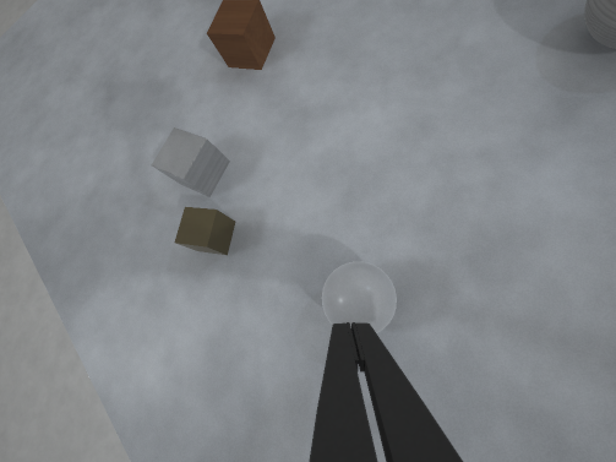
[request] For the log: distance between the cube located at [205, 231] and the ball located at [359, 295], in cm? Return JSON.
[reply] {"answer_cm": 10.9}
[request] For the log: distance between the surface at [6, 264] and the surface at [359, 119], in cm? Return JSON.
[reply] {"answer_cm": 174.0}
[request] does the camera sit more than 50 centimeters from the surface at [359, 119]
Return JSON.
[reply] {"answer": false}
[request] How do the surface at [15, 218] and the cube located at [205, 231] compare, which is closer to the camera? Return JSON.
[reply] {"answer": "cube located at [205, 231]"}
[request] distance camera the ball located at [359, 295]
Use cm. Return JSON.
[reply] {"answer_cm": 14.5}
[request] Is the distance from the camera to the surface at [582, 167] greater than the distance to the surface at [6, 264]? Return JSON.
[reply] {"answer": false}
